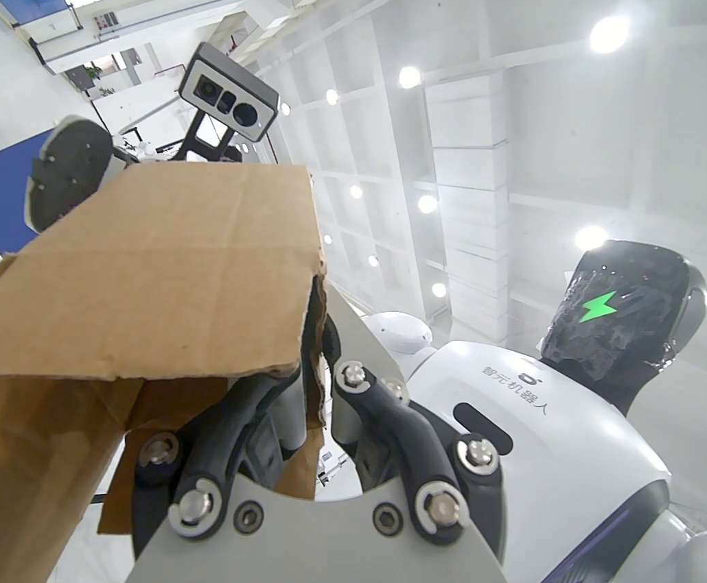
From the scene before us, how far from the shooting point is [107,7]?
4.336 meters

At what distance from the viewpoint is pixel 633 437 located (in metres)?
0.357

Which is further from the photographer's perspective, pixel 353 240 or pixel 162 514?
pixel 353 240

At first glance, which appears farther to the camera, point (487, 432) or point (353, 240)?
point (353, 240)

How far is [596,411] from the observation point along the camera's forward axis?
0.372m

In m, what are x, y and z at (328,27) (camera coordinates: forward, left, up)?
(5.137, 0.388, 4.294)

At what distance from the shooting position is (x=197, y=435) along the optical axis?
7.3cm

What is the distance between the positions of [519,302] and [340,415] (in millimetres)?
5267

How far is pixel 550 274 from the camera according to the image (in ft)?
14.069

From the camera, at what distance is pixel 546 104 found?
11.330ft

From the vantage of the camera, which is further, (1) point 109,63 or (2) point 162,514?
(1) point 109,63

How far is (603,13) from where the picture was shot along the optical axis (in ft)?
9.037

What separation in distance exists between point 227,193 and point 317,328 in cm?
6.1

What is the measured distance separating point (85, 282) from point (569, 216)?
453.9 centimetres

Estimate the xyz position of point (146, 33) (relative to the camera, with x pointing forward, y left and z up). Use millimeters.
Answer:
(4783, 3362, 4256)

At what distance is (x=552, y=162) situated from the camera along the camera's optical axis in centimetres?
367.7

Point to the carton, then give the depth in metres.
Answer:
(164, 277), 0.078 metres

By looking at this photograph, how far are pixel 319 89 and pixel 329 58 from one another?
23.26 inches
